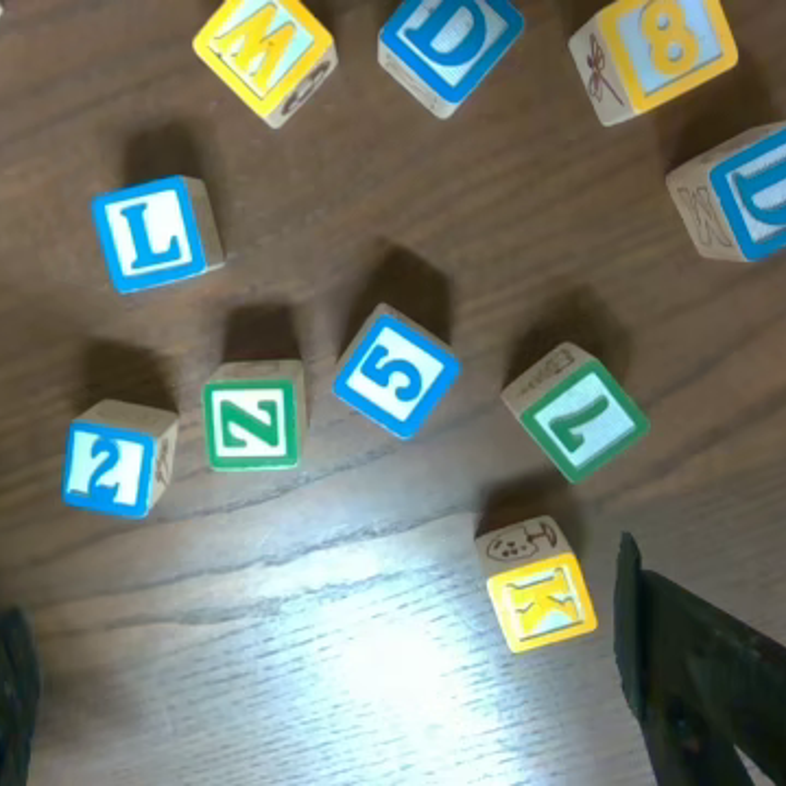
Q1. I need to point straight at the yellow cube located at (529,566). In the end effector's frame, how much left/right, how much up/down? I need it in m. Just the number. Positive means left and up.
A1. (-0.072, -0.077)

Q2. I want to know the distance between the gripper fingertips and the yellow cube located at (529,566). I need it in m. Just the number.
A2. 0.156

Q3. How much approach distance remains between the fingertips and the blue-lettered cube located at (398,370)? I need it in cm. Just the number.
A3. 13.0

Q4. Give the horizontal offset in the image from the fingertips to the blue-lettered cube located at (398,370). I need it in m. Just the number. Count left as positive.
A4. -0.027

